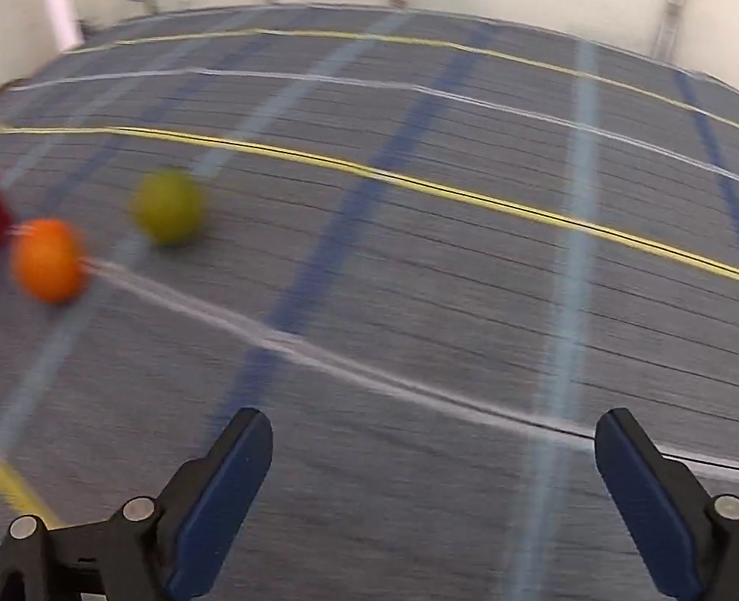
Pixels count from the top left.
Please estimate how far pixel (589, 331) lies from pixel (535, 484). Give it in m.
about 0.067 meters

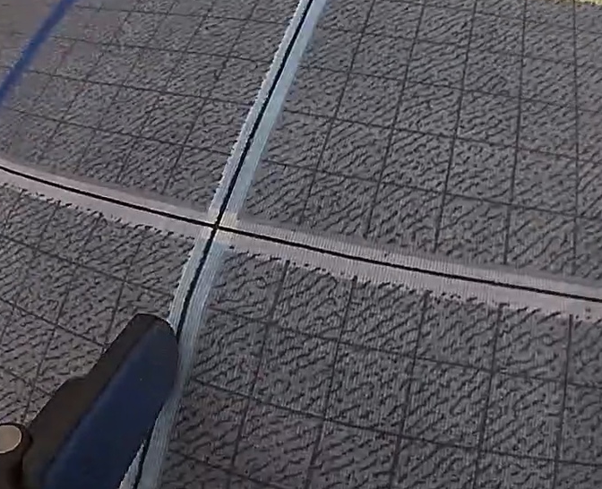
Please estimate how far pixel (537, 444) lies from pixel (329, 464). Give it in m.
about 0.042 meters

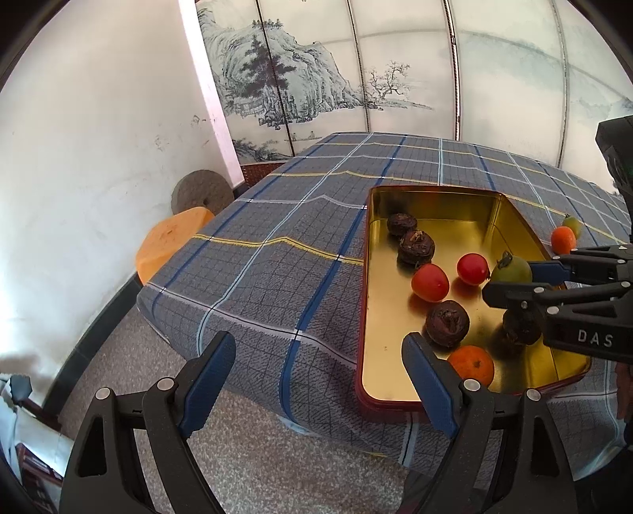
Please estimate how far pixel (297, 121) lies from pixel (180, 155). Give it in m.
about 0.781 meters

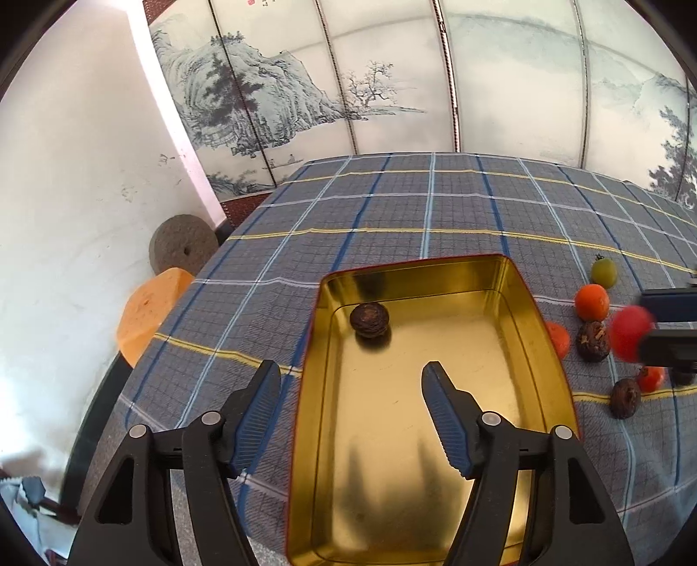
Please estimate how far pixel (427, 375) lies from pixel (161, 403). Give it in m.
about 0.288 meters

